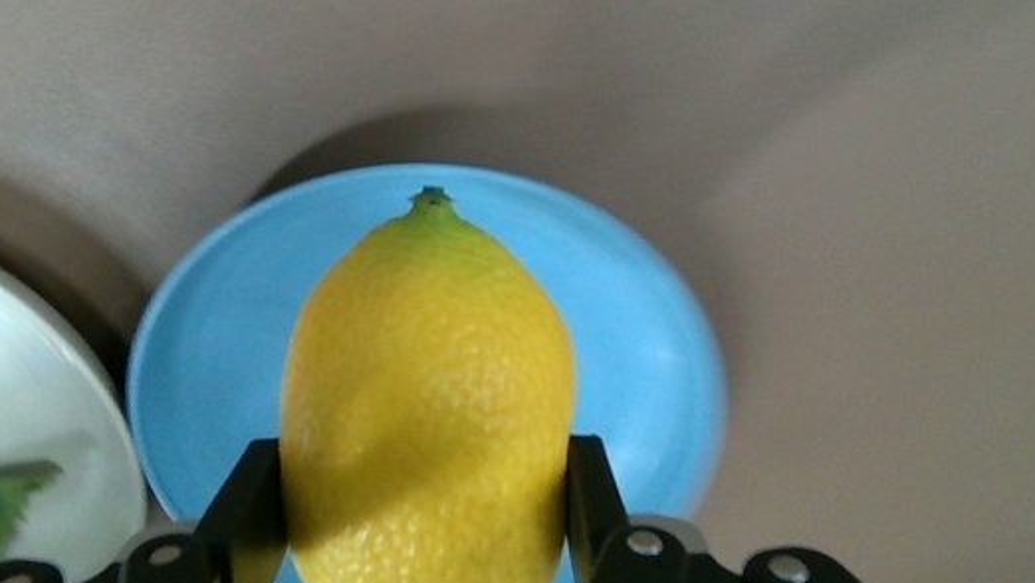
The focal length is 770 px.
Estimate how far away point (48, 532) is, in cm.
30.3
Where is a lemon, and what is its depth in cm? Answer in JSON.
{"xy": [429, 377], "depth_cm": 14.3}
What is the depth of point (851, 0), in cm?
23.4
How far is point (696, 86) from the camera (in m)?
0.244
